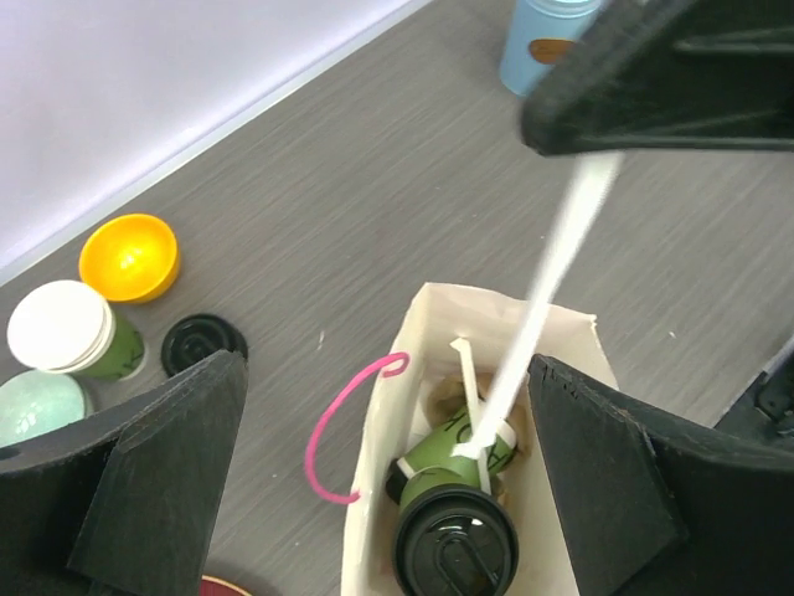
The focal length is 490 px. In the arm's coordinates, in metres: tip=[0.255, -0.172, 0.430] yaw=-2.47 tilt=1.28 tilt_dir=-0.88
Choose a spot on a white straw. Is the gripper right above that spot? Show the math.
White straw: pixel (597, 170)
Going straight down, the gripper lands at: (402, 459)
Offset right in the image: about 0.060 m
Offset up in the image: about 0.045 m
Image right, in the arm's axes = (cos(yaw), sin(yaw)) = (cos(-2.47), sin(-2.47)) = (-0.783, -0.622)
Image up, in the arm's axes = (-sin(yaw), cos(yaw)) = (0.622, -0.783)
Move = offset right * image right + offset up * image up = 0.060 * (-0.783, -0.622) + 0.045 * (0.622, -0.783) = (-0.019, -0.073) m
Target = tip + move = (0.255, -0.172) + (-0.019, -0.073) = (0.236, -0.245) m
Length of the move = sqrt((-0.019)^2 + (-0.073)^2) = 0.075 m
Lined up (within 0.02 m)? 0.075 >= 0.02, so no
